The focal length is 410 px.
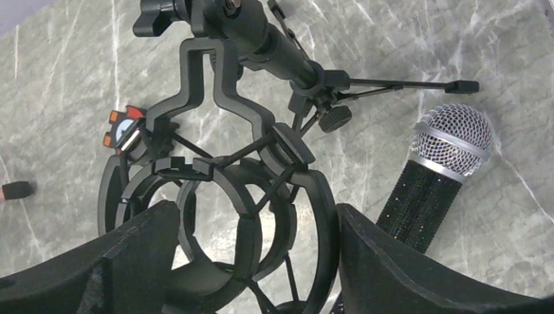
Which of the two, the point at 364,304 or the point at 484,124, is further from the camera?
the point at 484,124

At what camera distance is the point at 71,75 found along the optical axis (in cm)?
44.2

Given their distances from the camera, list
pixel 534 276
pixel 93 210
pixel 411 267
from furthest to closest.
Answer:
pixel 93 210 → pixel 534 276 → pixel 411 267

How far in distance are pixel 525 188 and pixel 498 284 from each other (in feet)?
0.231

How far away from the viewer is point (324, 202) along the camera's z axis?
132 millimetres

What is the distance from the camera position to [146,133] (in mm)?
166

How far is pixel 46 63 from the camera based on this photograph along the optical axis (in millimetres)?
457

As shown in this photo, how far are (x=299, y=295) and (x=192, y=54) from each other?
242mm

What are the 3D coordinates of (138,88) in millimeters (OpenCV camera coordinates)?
(-139, -68, 410)

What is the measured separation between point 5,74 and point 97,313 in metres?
0.512

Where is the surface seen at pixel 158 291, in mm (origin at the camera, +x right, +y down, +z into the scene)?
(-34, 39, 117)

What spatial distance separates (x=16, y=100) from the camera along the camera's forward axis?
1.543 ft

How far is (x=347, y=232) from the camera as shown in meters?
0.114

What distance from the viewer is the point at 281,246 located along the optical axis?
155mm

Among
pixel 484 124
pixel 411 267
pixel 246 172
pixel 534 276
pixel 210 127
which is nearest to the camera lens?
pixel 411 267

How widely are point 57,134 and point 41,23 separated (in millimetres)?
132

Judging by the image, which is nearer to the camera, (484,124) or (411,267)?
(411,267)

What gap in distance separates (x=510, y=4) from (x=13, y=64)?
1.676ft

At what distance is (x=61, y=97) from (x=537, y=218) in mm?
460

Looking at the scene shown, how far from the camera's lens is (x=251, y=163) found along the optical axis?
14.6 cm

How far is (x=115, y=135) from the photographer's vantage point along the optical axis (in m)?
0.394

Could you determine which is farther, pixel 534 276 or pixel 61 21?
pixel 61 21

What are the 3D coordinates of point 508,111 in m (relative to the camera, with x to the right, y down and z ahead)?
(0.166, -0.033, 0.296)
